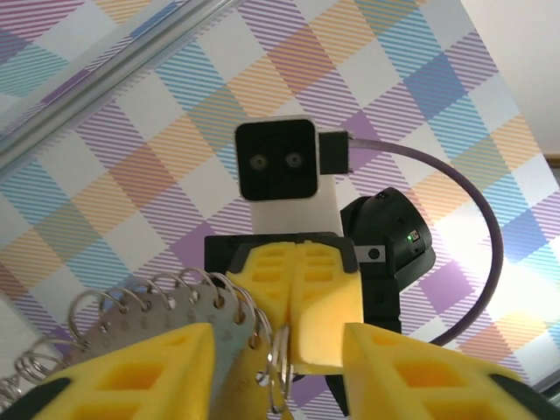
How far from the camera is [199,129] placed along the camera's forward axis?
0.613m

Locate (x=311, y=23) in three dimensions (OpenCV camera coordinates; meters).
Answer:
(0.062, -0.326, 0.591)

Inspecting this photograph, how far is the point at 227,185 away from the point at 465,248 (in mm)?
483

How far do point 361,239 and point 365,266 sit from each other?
0.015 meters

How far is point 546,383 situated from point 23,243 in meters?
1.111

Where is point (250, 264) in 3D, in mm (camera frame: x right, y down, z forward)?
(-10, 21, 137)

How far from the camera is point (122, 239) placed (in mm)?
639

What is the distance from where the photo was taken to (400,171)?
0.645 m

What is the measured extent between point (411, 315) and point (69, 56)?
748 mm

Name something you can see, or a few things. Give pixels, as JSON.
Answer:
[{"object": "spiral notebook", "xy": [131, 305]}]

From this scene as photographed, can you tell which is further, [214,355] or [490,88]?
[490,88]

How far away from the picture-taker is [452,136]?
0.637 metres

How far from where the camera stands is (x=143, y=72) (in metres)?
0.587

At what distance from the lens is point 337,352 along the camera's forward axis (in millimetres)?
108

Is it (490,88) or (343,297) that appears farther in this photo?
(490,88)

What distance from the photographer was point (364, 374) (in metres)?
0.074

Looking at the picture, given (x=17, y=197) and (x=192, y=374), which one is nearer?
(x=192, y=374)

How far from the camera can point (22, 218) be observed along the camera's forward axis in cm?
62.0
